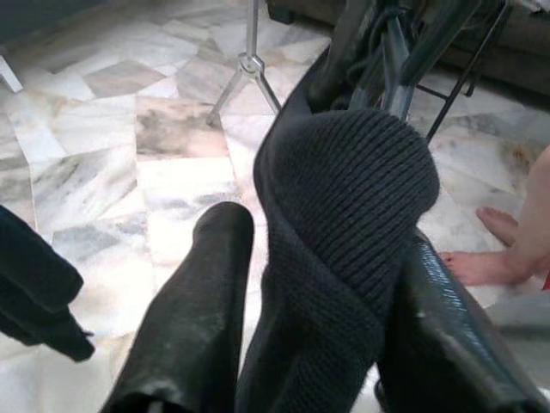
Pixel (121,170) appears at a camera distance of 1.11 meters.
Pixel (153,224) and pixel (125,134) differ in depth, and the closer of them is pixel (153,224).
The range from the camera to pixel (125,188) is 1.06 meters.
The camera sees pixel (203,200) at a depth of 1.04 meters.
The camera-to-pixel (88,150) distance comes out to 1.16 meters.
